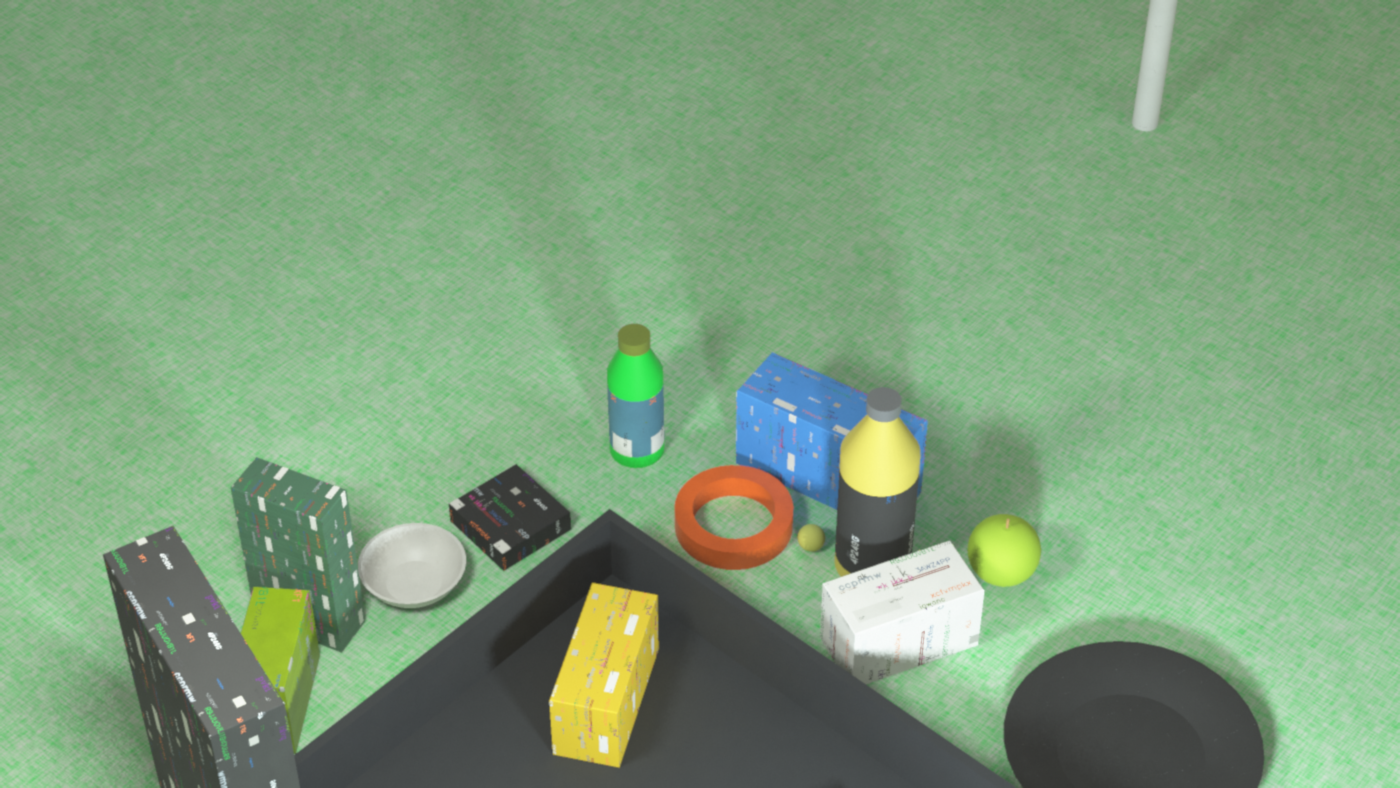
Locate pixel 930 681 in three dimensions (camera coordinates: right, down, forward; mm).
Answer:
(201, 251, 2222)

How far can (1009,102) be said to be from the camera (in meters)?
2.803

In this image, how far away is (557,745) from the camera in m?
2.151

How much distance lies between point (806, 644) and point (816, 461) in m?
0.238

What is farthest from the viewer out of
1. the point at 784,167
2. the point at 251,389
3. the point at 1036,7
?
the point at 1036,7

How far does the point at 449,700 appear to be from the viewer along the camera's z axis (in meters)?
2.198

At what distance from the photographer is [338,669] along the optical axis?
7.324ft

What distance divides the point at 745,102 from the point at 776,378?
0.545 metres

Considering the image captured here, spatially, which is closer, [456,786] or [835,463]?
[456,786]

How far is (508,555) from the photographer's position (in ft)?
7.559

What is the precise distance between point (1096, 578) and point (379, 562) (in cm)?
65.0

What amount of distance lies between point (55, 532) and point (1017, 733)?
0.898 metres

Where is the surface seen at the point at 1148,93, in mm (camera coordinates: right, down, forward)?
(481, -322, 2732)

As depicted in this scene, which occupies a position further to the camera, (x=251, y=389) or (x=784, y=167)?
(x=784, y=167)

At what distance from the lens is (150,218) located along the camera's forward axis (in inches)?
104.91

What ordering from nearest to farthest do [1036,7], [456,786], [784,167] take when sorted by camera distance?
[456,786]
[784,167]
[1036,7]

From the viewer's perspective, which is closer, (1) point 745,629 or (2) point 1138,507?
(1) point 745,629

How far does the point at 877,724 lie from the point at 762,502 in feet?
1.029

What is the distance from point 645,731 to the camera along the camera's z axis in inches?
85.81

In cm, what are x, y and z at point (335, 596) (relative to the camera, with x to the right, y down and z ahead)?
(-31.4, 17.5, 219.6)

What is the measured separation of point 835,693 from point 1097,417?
0.469 meters

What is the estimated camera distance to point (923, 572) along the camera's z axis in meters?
2.213

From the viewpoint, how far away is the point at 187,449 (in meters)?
2.424
